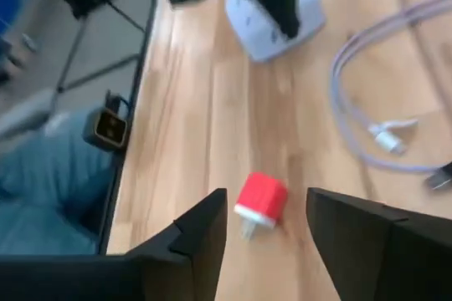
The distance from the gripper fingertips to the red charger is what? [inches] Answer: 4.4 in
